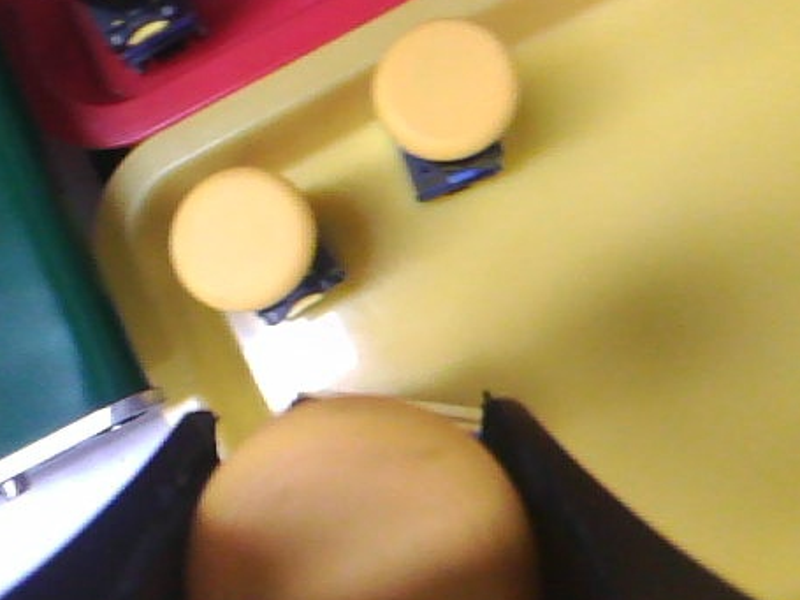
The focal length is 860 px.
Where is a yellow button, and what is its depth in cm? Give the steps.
Location: (445, 81)
Opposite edges: (389, 133), (503, 48)
Size in the image = √((503 - 389)² + (133 - 48)²) = 142 px
Actual size ≈ 3.7 cm
Depth = focal length · actual size / size in the image = 860 · 3.7 / 142 = 22.4 cm
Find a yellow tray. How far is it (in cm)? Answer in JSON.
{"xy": [679, 273], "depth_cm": 28.5}
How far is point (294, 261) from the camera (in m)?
0.223
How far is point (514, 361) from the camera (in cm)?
28.8
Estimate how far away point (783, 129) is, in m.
0.287
